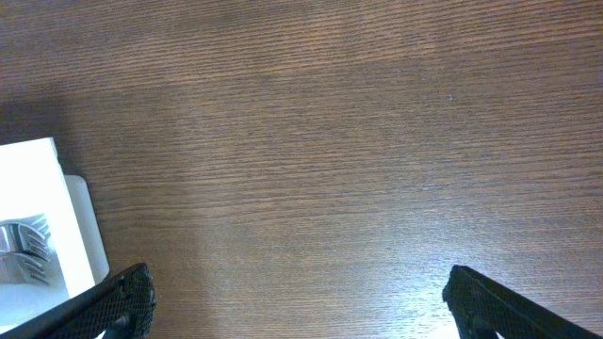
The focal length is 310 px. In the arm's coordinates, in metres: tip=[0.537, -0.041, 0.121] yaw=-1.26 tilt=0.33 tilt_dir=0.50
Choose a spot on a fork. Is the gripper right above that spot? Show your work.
Fork: pixel (22, 267)
Where the gripper would land: (310, 198)
Offset right in the picture ≈ -0.221 m
Offset up in the picture ≈ -0.057 m
Picture right, in the arm's axes = (cos(yaw), sin(yaw)) = (cos(-1.26), sin(-1.26)) = (0.306, -0.952)
Picture up, in the arm's axes = (-sin(yaw), cos(yaw)) = (0.952, 0.306)
Move = offset right × picture right + offset up × picture up = -0.221 × (0.306, -0.952) + (-0.057) × (0.952, 0.306) = (-0.122, 0.193) m
New position = tip + move = (0.537, -0.041) + (-0.122, 0.193) = (0.415, 0.152) m
Length of the move = √((-0.122)² + 0.193²) = 0.228 m
Lined up (within 0.02 m)? 0.228 ≥ 0.02, so no
